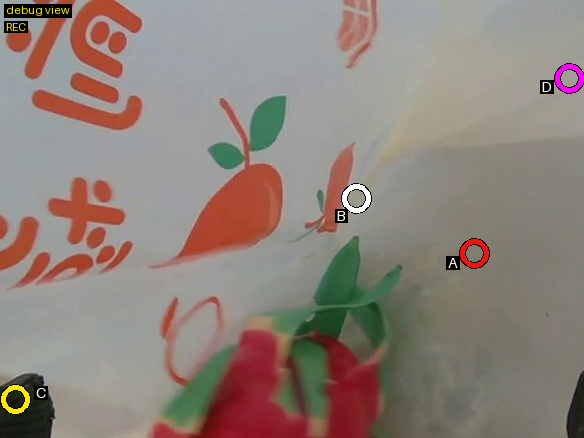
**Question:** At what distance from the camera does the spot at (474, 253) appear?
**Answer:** ~270mm

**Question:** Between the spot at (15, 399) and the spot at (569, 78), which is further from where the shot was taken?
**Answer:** The spot at (569, 78)

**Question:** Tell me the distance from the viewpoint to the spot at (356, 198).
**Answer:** ~328mm

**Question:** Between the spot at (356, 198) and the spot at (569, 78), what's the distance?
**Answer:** ~135mm

